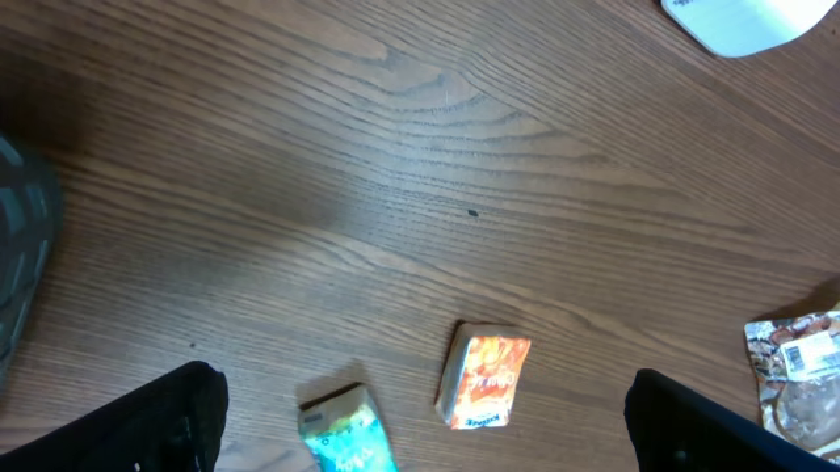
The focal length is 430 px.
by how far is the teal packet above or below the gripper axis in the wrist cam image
162 mm down
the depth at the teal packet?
280 mm
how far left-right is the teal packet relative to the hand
54 mm to the left
